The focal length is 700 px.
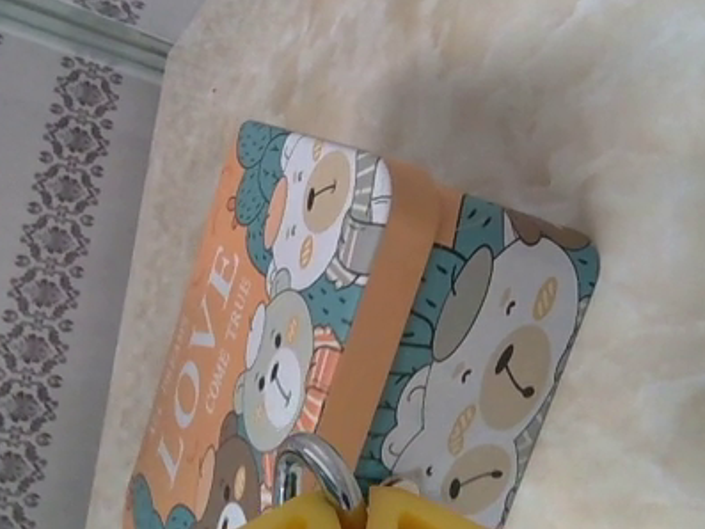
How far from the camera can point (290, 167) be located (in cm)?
20.9

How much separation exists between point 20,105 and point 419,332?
73.0 centimetres

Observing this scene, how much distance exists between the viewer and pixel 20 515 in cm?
68.4

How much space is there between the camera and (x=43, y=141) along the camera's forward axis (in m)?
0.77

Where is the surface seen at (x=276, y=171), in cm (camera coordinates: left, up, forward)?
(2.4, 2.9, 21.8)

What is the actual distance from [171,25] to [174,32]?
1.2 cm

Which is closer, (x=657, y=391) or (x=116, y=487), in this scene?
(x=657, y=391)

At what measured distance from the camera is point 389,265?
159mm

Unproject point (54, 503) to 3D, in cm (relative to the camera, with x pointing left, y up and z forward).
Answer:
(30.4, -24.3, 70.1)

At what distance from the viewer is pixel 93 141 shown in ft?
2.61

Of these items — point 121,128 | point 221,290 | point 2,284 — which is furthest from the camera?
point 121,128

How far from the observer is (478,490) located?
0.19 m

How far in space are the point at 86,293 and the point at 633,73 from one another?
67.8 cm

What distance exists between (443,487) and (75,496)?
2.085 feet

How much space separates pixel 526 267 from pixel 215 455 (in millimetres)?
109

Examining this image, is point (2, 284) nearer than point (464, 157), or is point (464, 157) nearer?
point (464, 157)

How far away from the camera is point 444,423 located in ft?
0.59

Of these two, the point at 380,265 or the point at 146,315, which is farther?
the point at 146,315

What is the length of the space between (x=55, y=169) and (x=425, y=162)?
0.61 m

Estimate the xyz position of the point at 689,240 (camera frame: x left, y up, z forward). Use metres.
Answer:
(-0.082, 0.006, 0.171)

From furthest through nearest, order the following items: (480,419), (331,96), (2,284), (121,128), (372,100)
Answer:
1. (121,128)
2. (2,284)
3. (331,96)
4. (372,100)
5. (480,419)

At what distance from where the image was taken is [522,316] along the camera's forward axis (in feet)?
0.60

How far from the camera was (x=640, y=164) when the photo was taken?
0.19 meters
